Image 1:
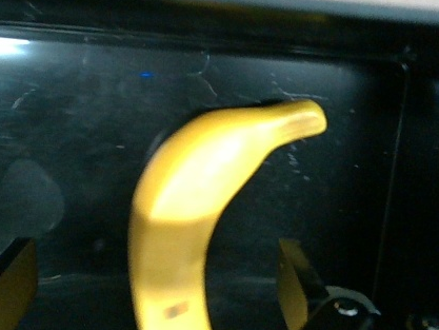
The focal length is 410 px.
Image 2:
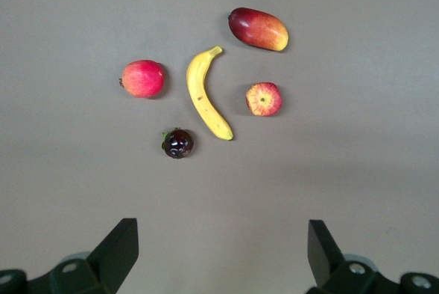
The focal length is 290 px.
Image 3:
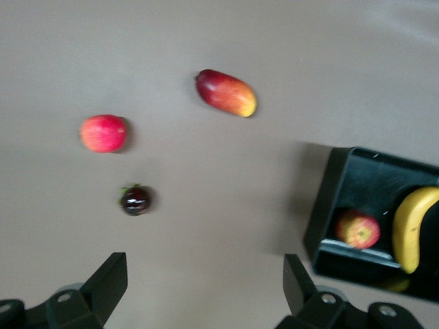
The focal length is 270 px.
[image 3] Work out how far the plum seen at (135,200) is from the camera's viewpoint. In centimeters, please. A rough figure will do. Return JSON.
{"result_cm": 52}

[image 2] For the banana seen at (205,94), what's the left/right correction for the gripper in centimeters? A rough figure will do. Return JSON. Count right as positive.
{"right_cm": -6}

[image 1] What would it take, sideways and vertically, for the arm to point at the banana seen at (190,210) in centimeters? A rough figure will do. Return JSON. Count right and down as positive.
{"right_cm": 1, "down_cm": -2}

